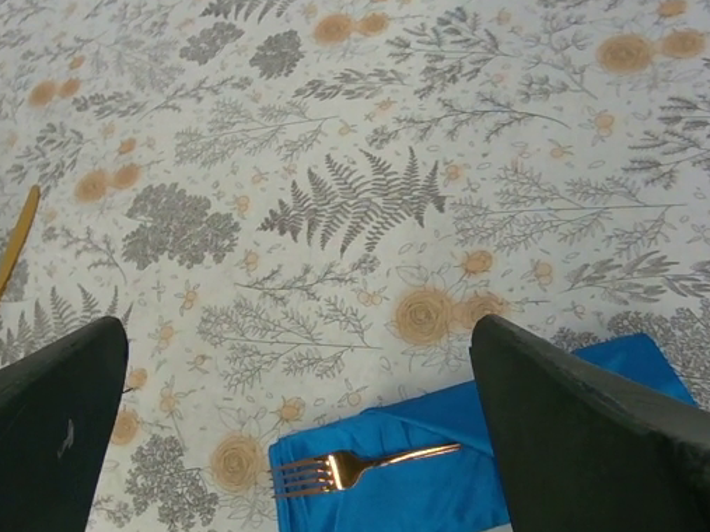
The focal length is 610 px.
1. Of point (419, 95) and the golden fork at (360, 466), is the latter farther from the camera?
No.
